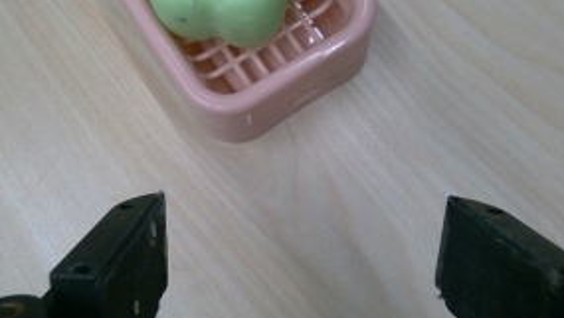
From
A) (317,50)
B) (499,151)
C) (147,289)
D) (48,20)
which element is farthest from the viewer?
(48,20)

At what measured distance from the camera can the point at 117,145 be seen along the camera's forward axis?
0.194 metres

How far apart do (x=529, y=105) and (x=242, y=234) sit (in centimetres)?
13.8

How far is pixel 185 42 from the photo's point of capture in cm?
18.3

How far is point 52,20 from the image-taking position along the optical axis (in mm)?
211

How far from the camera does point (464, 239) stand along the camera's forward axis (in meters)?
0.091

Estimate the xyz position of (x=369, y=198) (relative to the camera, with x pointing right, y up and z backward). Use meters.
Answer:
(0.037, -0.017, -0.186)

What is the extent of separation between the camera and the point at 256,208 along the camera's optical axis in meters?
0.185

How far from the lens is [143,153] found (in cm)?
19.3

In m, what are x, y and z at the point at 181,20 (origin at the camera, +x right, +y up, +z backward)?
(-0.038, 0.051, -0.163)

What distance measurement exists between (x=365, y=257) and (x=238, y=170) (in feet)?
0.216

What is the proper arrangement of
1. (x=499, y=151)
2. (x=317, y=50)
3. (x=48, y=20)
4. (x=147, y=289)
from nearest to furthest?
(x=147, y=289), (x=317, y=50), (x=499, y=151), (x=48, y=20)

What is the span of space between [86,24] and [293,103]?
0.366 ft

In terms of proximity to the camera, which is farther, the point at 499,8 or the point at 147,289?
the point at 499,8

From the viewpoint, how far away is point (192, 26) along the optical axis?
16.6 centimetres

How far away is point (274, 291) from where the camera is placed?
6.95 inches

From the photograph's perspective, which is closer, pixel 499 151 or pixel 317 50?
pixel 317 50

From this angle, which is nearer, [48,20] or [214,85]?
[214,85]

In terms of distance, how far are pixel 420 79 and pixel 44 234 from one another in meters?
0.182

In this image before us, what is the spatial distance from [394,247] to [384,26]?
10.2 centimetres

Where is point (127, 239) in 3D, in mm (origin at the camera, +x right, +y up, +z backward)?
(-28, -15, -76)

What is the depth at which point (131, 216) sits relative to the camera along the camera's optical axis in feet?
0.276

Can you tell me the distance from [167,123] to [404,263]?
12.1 centimetres
